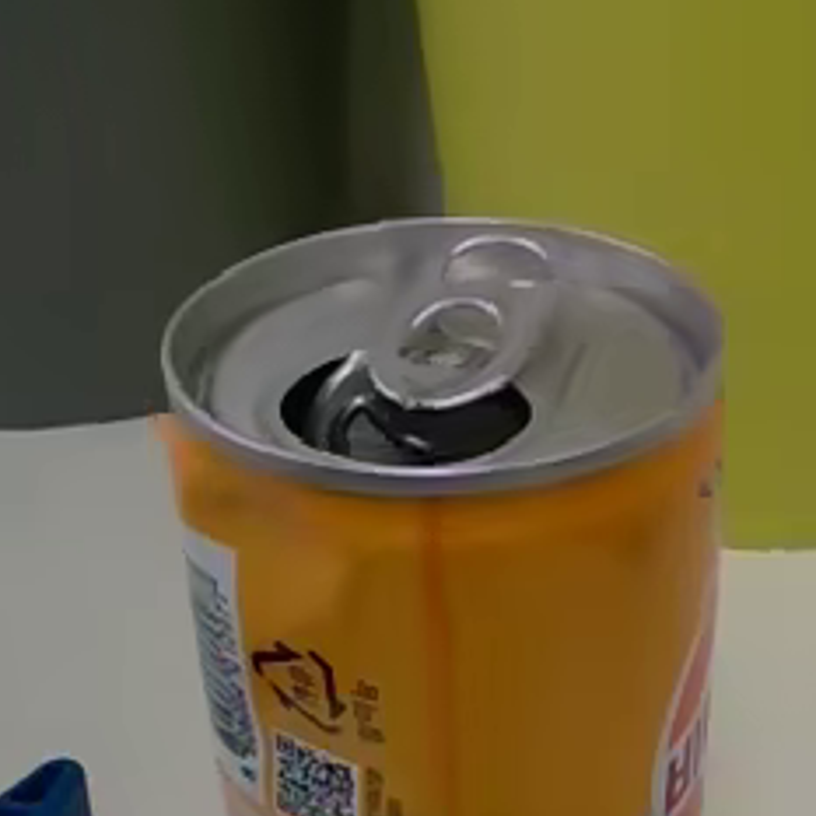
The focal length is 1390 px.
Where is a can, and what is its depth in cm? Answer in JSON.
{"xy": [453, 576], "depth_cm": 11.0}
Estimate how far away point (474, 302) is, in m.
0.13
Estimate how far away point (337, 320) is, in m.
0.13
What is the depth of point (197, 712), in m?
0.28
